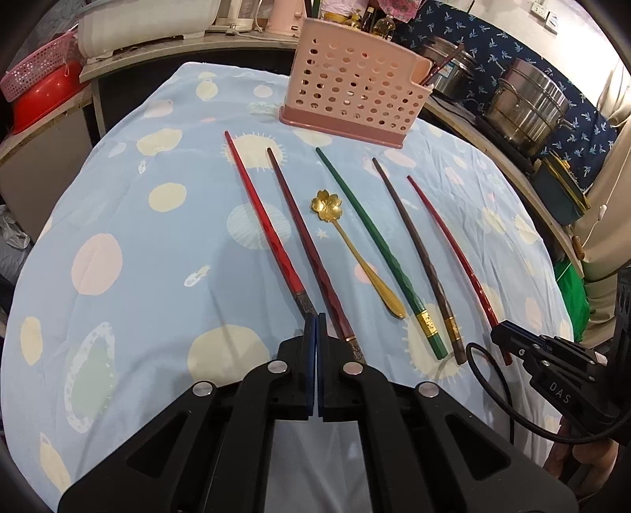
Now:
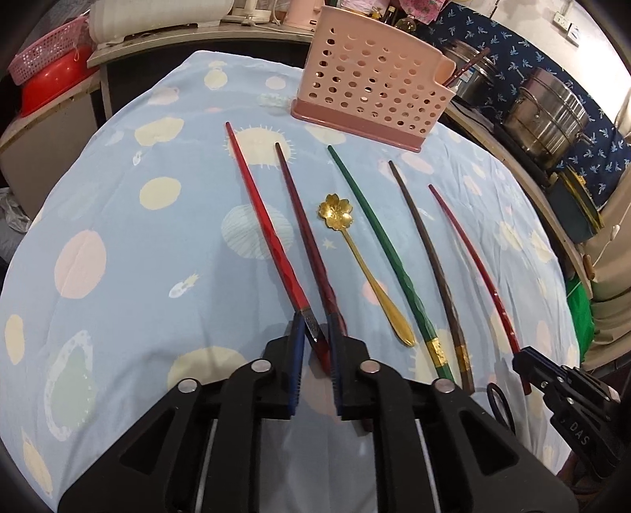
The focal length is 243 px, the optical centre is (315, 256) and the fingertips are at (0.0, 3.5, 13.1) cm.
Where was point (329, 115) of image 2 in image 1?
[316, 119]
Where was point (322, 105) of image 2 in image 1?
[308, 111]
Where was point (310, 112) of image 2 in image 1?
[298, 117]
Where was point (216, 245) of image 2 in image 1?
[223, 239]
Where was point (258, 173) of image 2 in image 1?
[254, 175]
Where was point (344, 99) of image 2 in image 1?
[328, 104]
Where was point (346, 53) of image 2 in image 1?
[328, 62]
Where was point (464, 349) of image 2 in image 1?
[453, 320]
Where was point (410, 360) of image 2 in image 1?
[402, 330]
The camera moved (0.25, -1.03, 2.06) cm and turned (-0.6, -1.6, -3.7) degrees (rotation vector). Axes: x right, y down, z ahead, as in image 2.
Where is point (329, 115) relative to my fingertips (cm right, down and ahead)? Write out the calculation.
Same point in image 1: (316, 119)
Lens distortion: too large to triangulate
Depth ≈ 25.2 cm
Right of the camera ≈ 1.6 cm
Down from the camera ≈ -16.5 cm
From the fingertips = (right, down, depth) - fingertips = (1.6, -16.5, 25.2) - (0.0, 3.5, 13.1) = (1.6, -20.0, 12.1) cm
Would closing now pinch that exact spot? no
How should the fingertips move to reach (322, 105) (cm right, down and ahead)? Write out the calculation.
Same point in image 1: (308, 111)
Lens distortion: too large to triangulate
Depth ≈ 24.3 cm
Right of the camera ≈ 0.8 cm
Down from the camera ≈ -17.4 cm
From the fingertips = (right, down, depth) - fingertips = (0.8, -17.4, 24.3) - (0.0, 3.5, 13.1) = (0.8, -20.9, 11.2) cm
Would closing now pinch that exact spot? no
